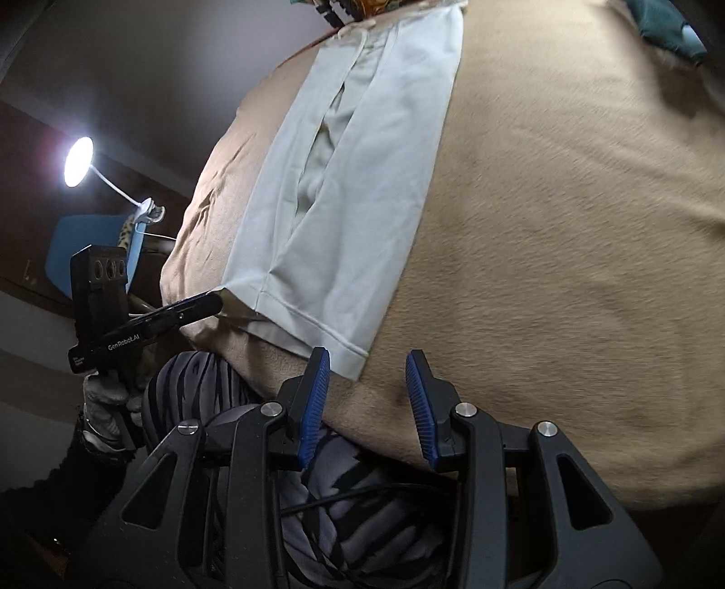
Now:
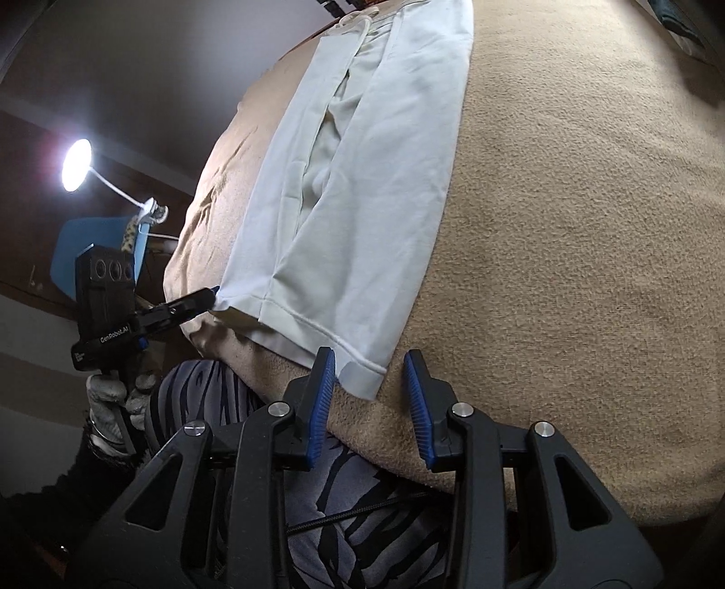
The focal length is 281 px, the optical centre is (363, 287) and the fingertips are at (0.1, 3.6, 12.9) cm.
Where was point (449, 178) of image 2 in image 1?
[428, 187]
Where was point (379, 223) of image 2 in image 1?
[365, 226]
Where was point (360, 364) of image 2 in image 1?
[345, 347]
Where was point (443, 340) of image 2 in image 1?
[418, 328]
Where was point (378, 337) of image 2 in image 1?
[360, 324]
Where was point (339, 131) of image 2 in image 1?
[333, 142]
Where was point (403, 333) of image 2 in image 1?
[383, 321]
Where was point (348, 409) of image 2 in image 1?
[334, 392]
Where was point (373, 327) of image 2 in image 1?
[357, 315]
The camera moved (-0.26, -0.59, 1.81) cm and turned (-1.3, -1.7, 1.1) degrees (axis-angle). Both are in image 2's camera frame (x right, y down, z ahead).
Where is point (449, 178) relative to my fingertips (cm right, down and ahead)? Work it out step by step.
Match in image 1: (428, 187)
Lens distortion: too large to triangulate
Estimated depth ≈ 12.7 cm
Right of the camera ≈ 4.3 cm
Down from the camera ≈ -5.4 cm
Offset = (right, down, depth) − fingertips = (4.3, -5.4, 12.7) − (0.1, 3.6, 12.9) = (4.2, -9.0, -0.2) cm
Is that point where the fingertips would close? no
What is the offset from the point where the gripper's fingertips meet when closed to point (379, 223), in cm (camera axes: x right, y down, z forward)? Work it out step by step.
Match in image 1: (365, 226)
Lens distortion: small
With the camera's turn undone = (365, 226) rotated by (1.3, 1.7, -1.1) degrees = (372, 219)
Parallax in x = 372 − 379 = -7 px, too small to triangulate
Estimated depth ≈ 13.9 cm
Right of the camera = (x − centre x) × depth ÷ focal length = (379 − 363) × 13.9 ÷ 281 = 0.8 cm
Down from the camera = (y − centre y) × depth ÷ focal length = (223 − 287) × 13.9 ÷ 281 = -3.2 cm
Offset = (right, down, depth) − fingertips = (0.8, -3.2, 13.9) − (0.1, 3.6, 12.9) = (0.7, -6.8, 1.0) cm
Is that point where the fingertips would close? no
